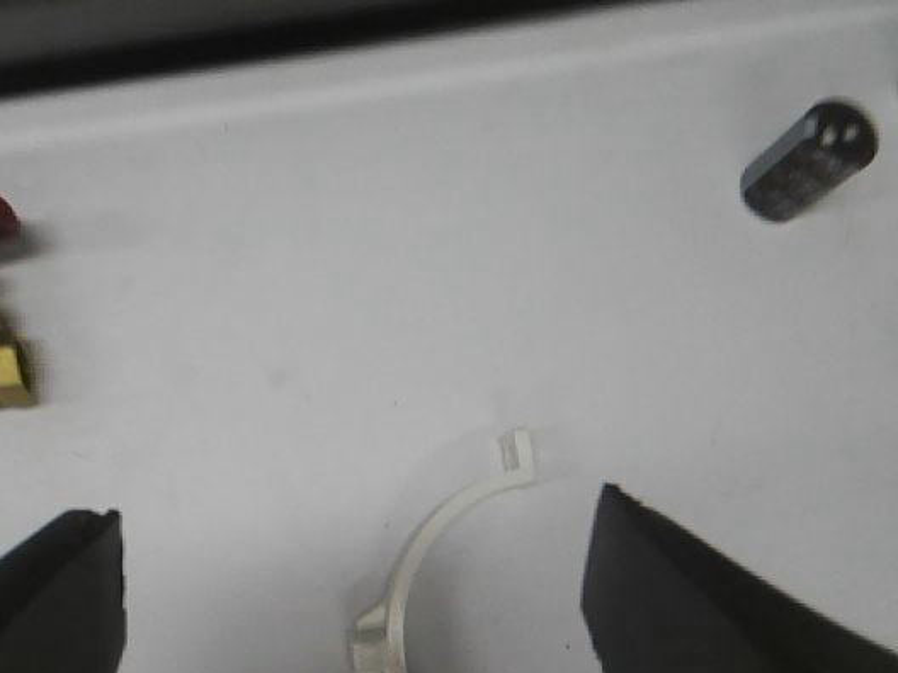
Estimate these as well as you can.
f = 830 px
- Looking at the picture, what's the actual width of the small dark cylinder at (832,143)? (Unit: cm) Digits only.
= 2.8
